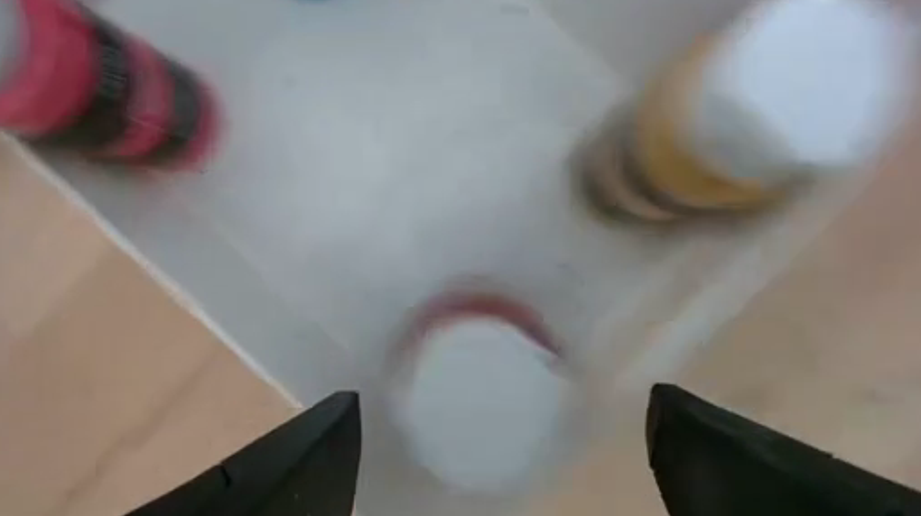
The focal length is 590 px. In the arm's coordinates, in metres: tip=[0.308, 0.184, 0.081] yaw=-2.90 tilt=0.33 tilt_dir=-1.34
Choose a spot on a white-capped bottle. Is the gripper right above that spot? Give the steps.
White-capped bottle: pixel (479, 399)
Going straight down, the gripper lands at: (493, 390)
Offset right in the picture ≈ -0.002 m
Offset up in the picture ≈ -0.001 m
Picture right, in the arm's axes = (cos(yaw), sin(yaw)) = (cos(-2.90), sin(-2.90)) = (-0.971, -0.239)
Picture up, in the arm's axes = (-sin(yaw), cos(yaw)) = (0.239, -0.971)
Move = offset right × picture right + offset up × picture up = -0.002 × (-0.971, -0.239) + (-0.001) × (0.239, -0.971) = (0.002, 0.001) m
Goal = tip + move = (0.308, 0.184) + (0.002, 0.001) = (0.310, 0.185) m
Length of the move = √(0.002² + 0.001²) = 0.002 m
Lined up (within 0.02 m)? 0.002 < 0.02, so yes
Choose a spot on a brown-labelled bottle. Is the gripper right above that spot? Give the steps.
Brown-labelled bottle: pixel (752, 129)
Going straight down, the gripper lands at: (493, 390)
Offset right in the picture ≈ 0.037 m
Offset up in the picture ≈ 0.047 m
Picture right, in the arm's axes = (cos(yaw), sin(yaw)) = (cos(-2.90), sin(-2.90)) = (-0.971, -0.239)
Picture up, in the arm's axes = (-sin(yaw), cos(yaw)) = (0.239, -0.971)
Move = offset right × picture right + offset up × picture up = 0.037 × (-0.971, -0.239) + 0.047 × (0.239, -0.971) = (-0.025, -0.054) m
Goal = tip + move = (0.308, 0.184) + (-0.025, -0.054) = (0.283, 0.130) m
Length of the move = √((-0.025)² + (-0.054)²) = 0.060 m
Lined up (within 0.02 m)? 0.060 ≥ 0.02, so no
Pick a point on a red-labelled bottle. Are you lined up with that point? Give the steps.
Red-labelled bottle: pixel (37, 56)
Going straight down, the gripper lands at: (493, 390)
Offset right in the picture ≈ -0.091 m
Offset up in the picture ≈ 0.069 m
Picture right, in the arm's axes = (cos(yaw), sin(yaw)) = (cos(-2.90), sin(-2.90)) = (-0.971, -0.239)
Picture up, in the arm's axes = (-sin(yaw), cos(yaw)) = (0.239, -0.971)
Move = offset right × picture right + offset up × picture up = -0.091 × (-0.971, -0.239) + 0.069 × (0.239, -0.971) = (0.105, -0.045) m
Goal = tip + move = (0.308, 0.184) + (0.105, -0.045) = (0.413, 0.139) m
Length of the move = √(0.105² + (-0.045)²) = 0.114 m
Lined up (within 0.02 m)? 0.114 ≥ 0.02, so no
